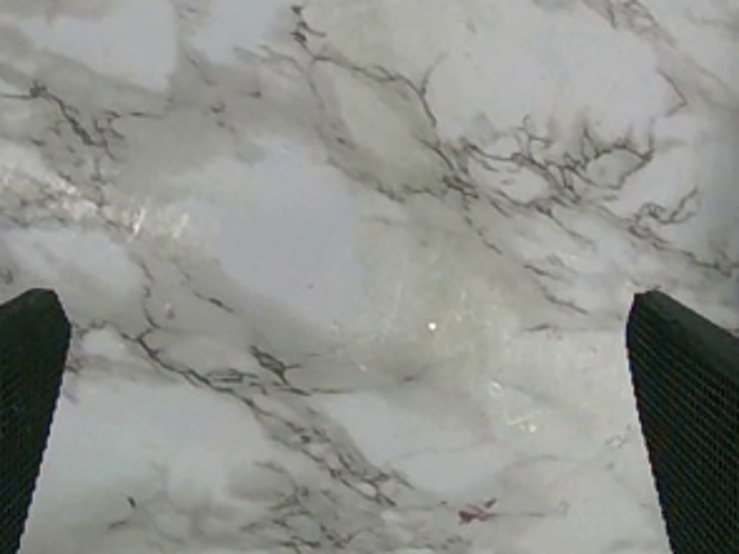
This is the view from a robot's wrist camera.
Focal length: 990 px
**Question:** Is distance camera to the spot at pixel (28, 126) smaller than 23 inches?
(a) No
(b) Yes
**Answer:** b

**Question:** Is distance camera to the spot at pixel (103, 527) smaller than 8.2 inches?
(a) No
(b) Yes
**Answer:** a

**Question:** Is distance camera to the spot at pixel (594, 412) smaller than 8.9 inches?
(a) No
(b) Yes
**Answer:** a

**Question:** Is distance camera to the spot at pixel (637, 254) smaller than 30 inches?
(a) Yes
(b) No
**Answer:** a

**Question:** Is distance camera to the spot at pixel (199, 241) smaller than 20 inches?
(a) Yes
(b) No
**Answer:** a

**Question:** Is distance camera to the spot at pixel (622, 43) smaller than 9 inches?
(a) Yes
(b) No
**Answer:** b

